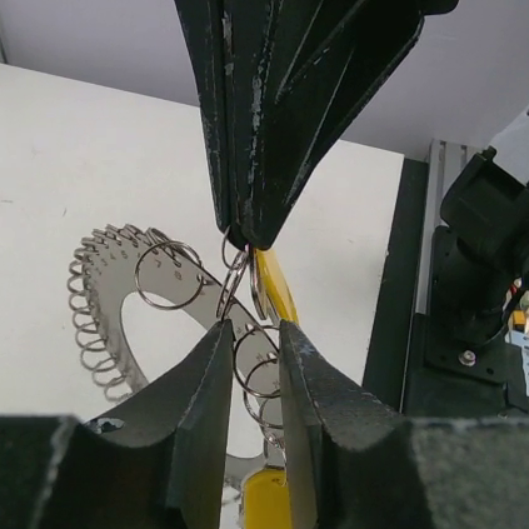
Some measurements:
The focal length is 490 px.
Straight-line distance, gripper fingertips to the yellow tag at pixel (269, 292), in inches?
0.7 in.
